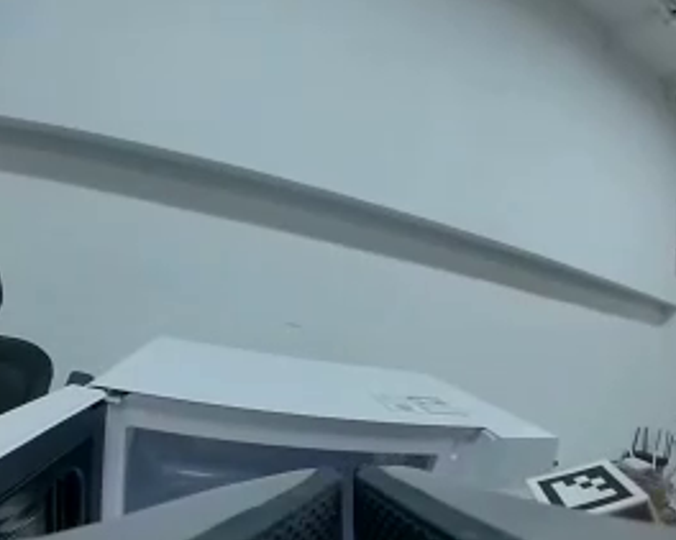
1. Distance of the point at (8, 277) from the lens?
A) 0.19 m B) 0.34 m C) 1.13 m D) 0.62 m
C)
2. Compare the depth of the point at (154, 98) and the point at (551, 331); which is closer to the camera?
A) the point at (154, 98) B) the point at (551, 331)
A)
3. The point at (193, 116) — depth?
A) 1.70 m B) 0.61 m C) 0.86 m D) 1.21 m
D)
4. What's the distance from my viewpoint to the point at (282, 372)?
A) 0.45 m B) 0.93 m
A)
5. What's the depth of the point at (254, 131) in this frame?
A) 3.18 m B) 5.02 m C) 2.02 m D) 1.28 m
D)
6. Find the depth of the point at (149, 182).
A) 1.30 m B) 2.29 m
A)
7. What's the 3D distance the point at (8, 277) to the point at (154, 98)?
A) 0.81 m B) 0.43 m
A)
